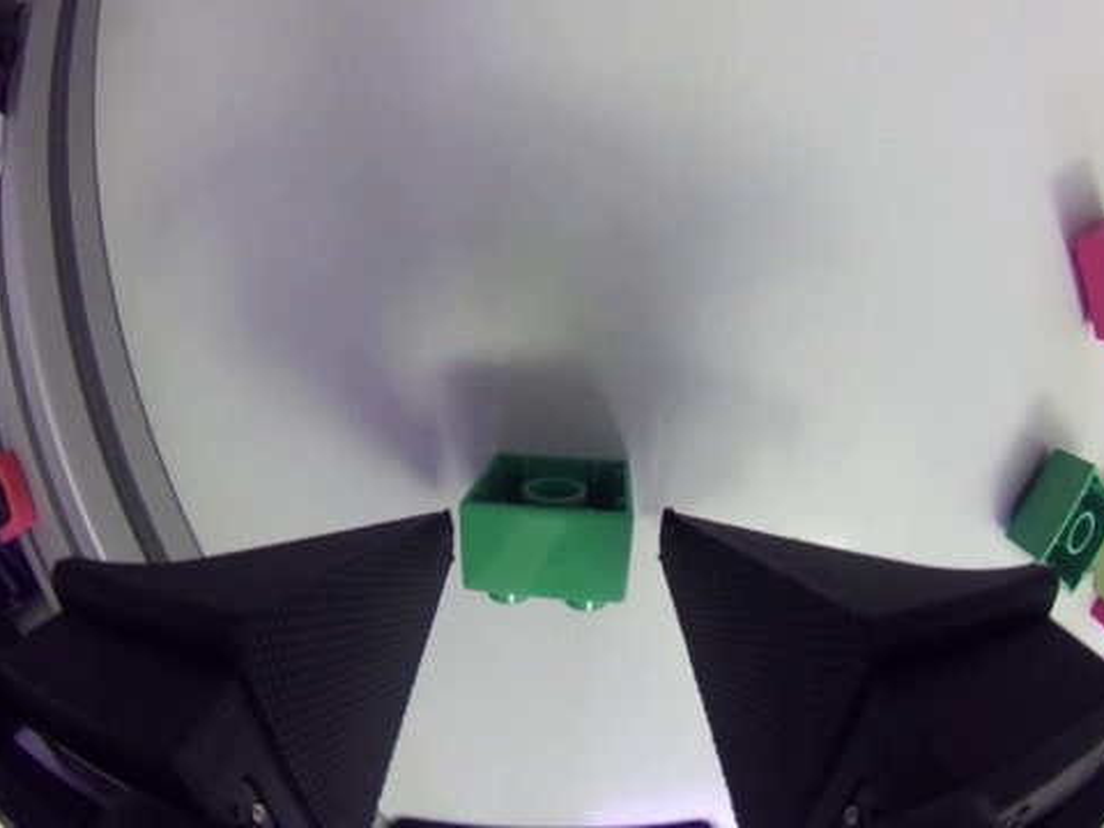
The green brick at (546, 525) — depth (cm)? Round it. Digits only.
9

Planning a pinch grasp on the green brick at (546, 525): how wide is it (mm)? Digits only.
31

